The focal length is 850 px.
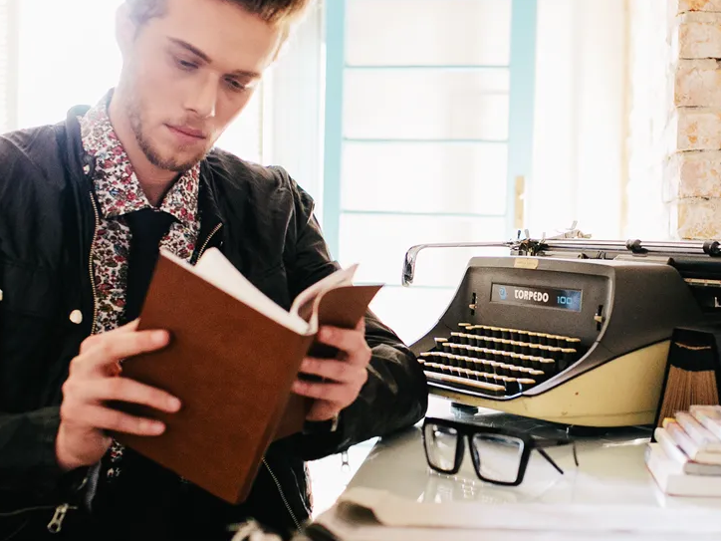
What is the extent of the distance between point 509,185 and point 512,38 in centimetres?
59

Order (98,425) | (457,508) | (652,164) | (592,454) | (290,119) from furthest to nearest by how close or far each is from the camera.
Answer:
(290,119) > (652,164) > (592,454) > (98,425) > (457,508)

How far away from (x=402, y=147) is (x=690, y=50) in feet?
6.69

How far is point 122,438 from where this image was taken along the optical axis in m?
0.93

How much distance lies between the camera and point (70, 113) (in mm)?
1525

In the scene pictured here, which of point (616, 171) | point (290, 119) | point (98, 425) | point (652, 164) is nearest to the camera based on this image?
point (98, 425)

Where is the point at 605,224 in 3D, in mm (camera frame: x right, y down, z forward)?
(1041, -197, 3515)

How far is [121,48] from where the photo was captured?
4.99ft

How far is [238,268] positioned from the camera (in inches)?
61.0

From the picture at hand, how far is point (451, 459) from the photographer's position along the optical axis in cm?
113

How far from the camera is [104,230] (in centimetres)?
142

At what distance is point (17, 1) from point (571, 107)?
300 centimetres

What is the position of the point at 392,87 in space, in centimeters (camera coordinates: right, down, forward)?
(15, -82, 385)

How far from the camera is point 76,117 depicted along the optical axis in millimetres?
1526

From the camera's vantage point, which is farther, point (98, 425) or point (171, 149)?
point (171, 149)

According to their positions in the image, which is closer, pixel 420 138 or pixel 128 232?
pixel 128 232

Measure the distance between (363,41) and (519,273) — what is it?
2.54 metres

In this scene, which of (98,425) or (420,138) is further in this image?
(420,138)

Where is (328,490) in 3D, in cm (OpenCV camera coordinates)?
(-12, 87, 335)

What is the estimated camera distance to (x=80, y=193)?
141cm

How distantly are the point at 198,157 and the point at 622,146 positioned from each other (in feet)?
8.07

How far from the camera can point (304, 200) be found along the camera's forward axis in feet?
5.69

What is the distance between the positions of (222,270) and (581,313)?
0.69 metres
